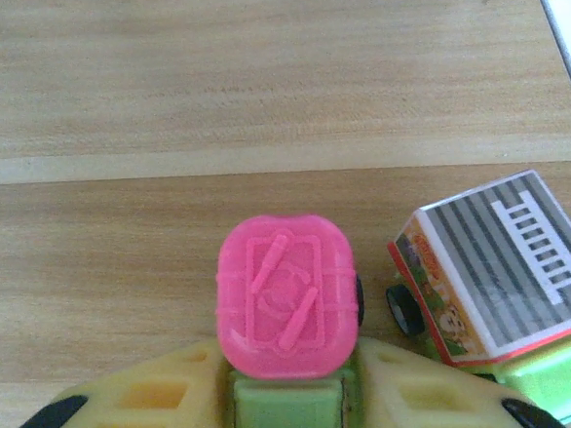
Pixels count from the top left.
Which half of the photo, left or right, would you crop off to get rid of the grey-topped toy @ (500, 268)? right
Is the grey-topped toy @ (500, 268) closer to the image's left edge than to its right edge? no
